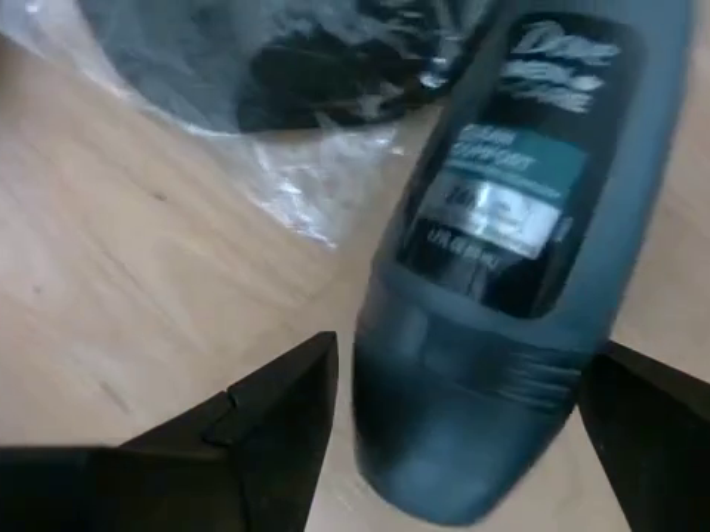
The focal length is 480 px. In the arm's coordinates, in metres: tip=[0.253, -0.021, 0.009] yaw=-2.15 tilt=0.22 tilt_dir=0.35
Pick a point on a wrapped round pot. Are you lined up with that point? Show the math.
Wrapped round pot: pixel (302, 61)
Where the gripper would land: (451, 350)
Offset right in the picture ≈ -0.035 m
Offset up in the picture ≈ 0.064 m
Picture right, in the arm's axes = (cos(yaw), sin(yaw)) = (cos(-2.15), sin(-2.15)) = (-0.547, -0.837)
Picture up, in the arm's axes = (-sin(yaw), cos(yaw)) = (0.837, -0.547)
Move = offset right × picture right + offset up × picture up = -0.035 × (-0.547, -0.837) + 0.064 × (0.837, -0.547) = (0.073, -0.006) m
Goal = tip + move = (0.253, -0.021) + (0.073, -0.006) = (0.326, -0.027) m
Distance to move = √(0.073² + (-0.006)²) = 0.073 m
Lined up (within 0.02 m)? 0.073 ≥ 0.02, so no
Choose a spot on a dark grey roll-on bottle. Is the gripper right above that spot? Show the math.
Dark grey roll-on bottle: pixel (508, 266)
Where the gripper would land: (451, 350)
Offset right in the picture ≈ 0.011 m
Offset up in the picture ≈ 0.027 m
Picture right, in the arm's axes = (cos(yaw), sin(yaw)) = (cos(-2.15), sin(-2.15)) = (-0.547, -0.837)
Picture up, in the arm's axes = (-sin(yaw), cos(yaw)) = (0.837, -0.547)
Move = offset right × picture right + offset up × picture up = 0.011 × (-0.547, -0.837) + 0.027 × (0.837, -0.547) = (0.017, -0.024) m
Goal = tip + move = (0.253, -0.021) + (0.017, -0.024) = (0.270, -0.045) m
Distance to move = √(0.017² + (-0.024)²) = 0.029 m
Lined up (within 0.02 m)? 0.029 ≥ 0.02, so no
